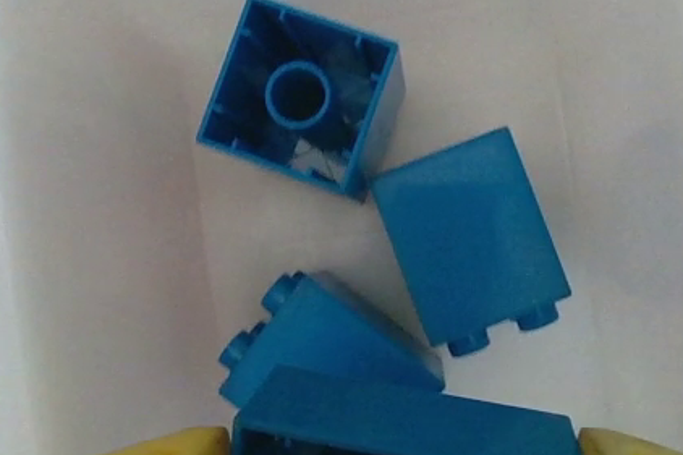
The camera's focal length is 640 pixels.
> What distance separates the blue brick near (x=470, y=240) from the camera? In centimetres, please. Answer in JSON.
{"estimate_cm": 13.1}
> What does the blue brick near (x=470, y=240) measure across? In centimetres, please. Answer in JSON.
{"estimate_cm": 3.0}
